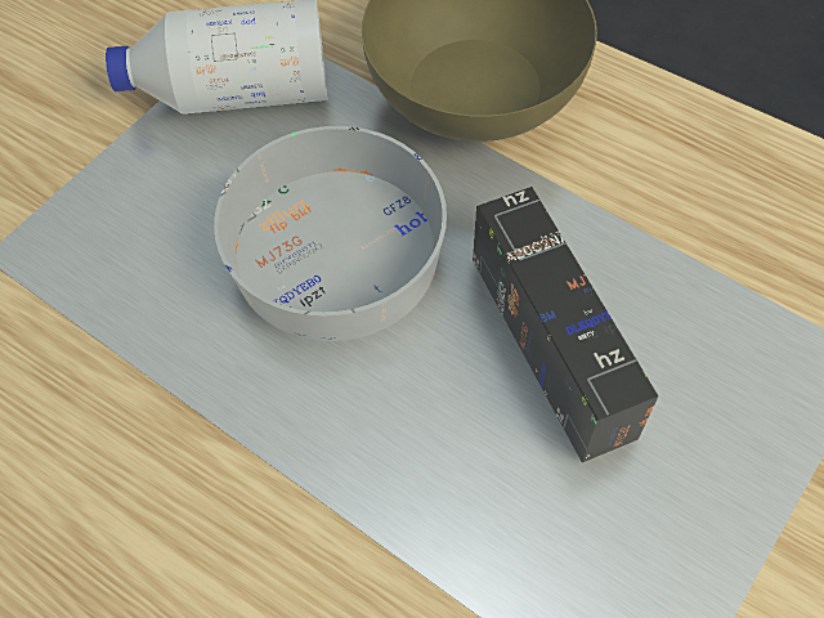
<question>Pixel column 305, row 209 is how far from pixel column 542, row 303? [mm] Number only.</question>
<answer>189</answer>
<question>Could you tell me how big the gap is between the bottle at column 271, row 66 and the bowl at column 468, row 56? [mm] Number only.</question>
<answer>28</answer>
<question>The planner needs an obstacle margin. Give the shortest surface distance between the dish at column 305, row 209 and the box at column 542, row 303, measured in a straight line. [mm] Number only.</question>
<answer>18</answer>
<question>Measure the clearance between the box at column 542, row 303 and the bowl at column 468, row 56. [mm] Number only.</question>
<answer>54</answer>
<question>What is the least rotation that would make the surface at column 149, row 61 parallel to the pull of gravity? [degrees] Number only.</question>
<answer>39</answer>
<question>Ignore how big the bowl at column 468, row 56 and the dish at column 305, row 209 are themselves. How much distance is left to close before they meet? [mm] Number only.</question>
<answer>19</answer>
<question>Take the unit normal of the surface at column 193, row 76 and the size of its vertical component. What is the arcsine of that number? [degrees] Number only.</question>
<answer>29</answer>
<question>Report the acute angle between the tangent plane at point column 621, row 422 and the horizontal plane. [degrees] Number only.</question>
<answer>90</answer>
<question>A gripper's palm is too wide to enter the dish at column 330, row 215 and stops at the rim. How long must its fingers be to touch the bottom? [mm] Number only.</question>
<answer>38</answer>
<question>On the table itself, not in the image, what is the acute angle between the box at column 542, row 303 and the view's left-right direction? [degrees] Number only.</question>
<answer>67</answer>
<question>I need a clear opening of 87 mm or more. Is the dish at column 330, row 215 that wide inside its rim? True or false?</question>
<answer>true</answer>
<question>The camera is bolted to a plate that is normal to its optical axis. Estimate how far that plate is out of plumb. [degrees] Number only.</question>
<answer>60</answer>
